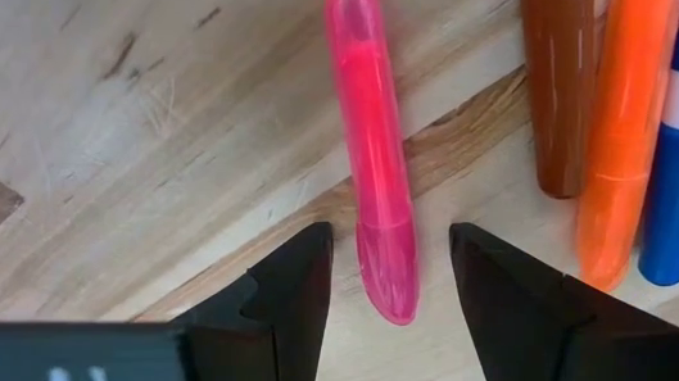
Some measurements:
Prompt: From the viewpoint of the camera, is the pink marker located at (386, 234) to the right or left of the blue marker located at (674, 167)?
[A] left [B] right
Response: A

Prompt: Hey, if I want the gripper to line up with the blue marker located at (674, 167), should it head down or up in the picture?
[A] down [B] up
Response: B

Prompt: Moving the pink marker located at (386, 234) toward the blue marker located at (674, 167): up or down, as seen in the picture?
[A] down [B] up
Response: B

